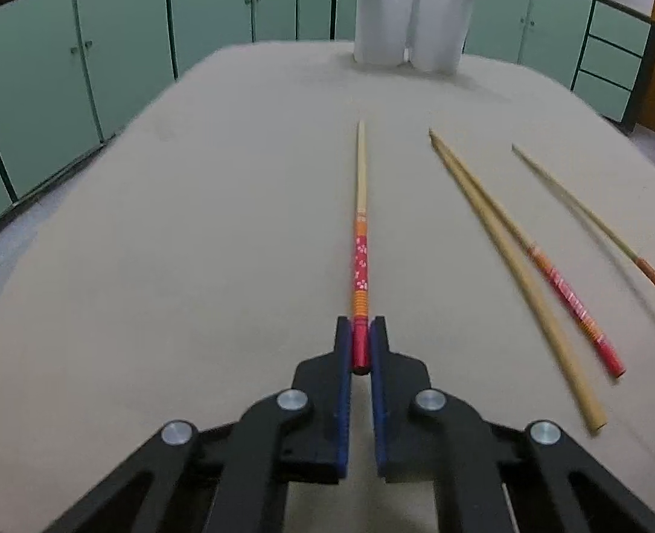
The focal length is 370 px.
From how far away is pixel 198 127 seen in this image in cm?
29.3

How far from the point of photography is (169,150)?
10.47 inches

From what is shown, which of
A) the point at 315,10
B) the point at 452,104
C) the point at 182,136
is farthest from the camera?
the point at 315,10

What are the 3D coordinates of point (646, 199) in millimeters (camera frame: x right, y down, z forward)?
(284, -55, 237)

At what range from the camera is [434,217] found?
0.690 feet

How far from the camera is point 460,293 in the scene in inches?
6.73

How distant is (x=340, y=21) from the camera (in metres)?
2.172

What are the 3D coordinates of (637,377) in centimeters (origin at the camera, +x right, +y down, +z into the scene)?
(14.9, 5.9, 12.9)

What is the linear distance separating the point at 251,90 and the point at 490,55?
6.954 feet

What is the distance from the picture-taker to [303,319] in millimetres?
161

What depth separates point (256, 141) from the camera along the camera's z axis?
0.273 m

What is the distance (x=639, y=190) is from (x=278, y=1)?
81.19 inches

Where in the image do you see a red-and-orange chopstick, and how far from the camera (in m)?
(360, 229), 0.186 m

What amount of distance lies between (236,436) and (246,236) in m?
0.141

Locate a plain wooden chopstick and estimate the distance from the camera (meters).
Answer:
(526, 284), 0.168 meters

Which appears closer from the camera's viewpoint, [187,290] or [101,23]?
[187,290]

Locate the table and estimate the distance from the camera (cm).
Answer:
(176, 236), 19.7 cm

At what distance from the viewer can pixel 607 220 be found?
213mm

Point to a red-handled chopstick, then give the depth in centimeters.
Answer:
[575,305], 15.9 centimeters

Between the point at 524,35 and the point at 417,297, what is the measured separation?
226.8 centimetres

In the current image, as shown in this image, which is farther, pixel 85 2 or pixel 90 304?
pixel 85 2
